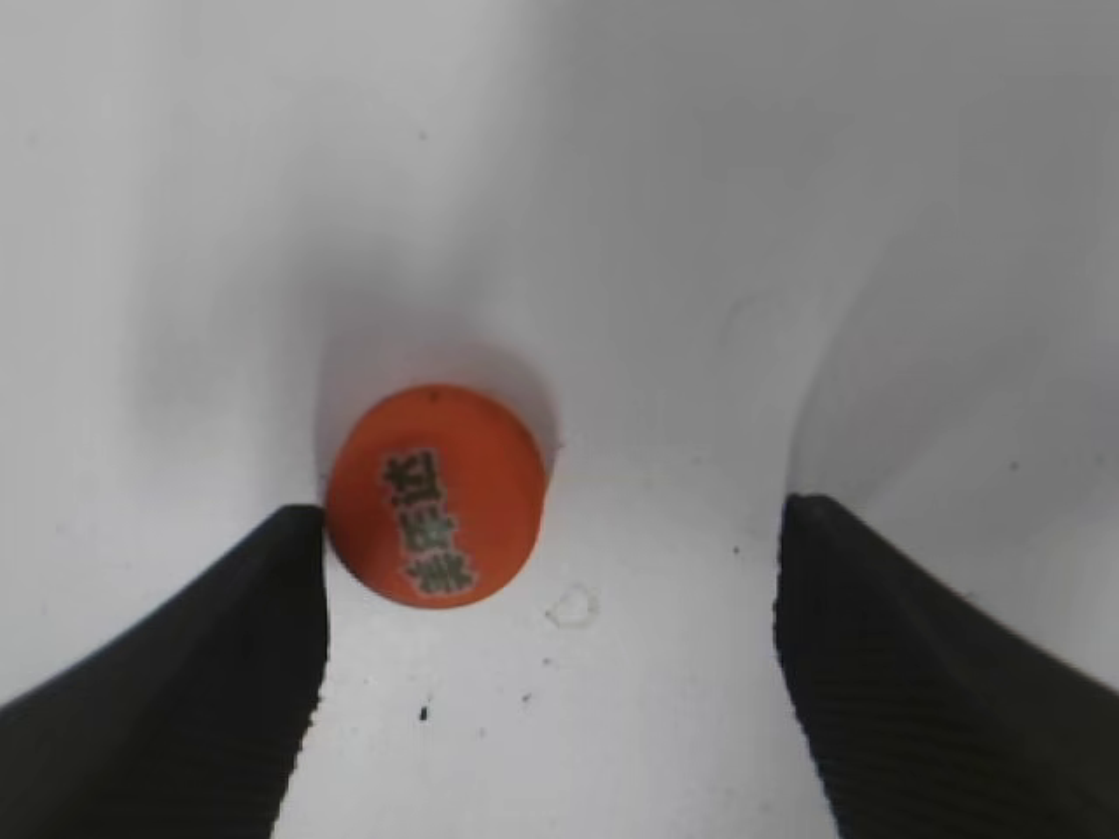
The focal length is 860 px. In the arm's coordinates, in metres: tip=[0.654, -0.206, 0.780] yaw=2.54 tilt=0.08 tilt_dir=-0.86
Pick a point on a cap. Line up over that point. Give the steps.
Cap: at (434, 495)
Spot straight below the gripper: (557, 548)
Offset right in the image ≈ -0.014 m
Offset up in the image ≈ 0.016 m
Image right, in the arm's axes = (cos(yaw), sin(yaw)) = (cos(2.54), sin(2.54)) = (-0.824, 0.566)
Image up, in the arm's axes = (-sin(yaw), cos(yaw)) = (-0.566, -0.824)
Move = offset right × image right + offset up × image up = -0.014 × (-0.824, 0.566) + 0.016 × (-0.566, -0.824) = (0.002, -0.021) m
New position = tip + move = (0.654, -0.206) + (0.002, -0.021) = (0.656, -0.227) m
Distance to move = √(0.002² + (-0.021)²) = 0.021 m
Lined up to begin with (within 0.02 m)? 0.021 ≥ 0.02, so no
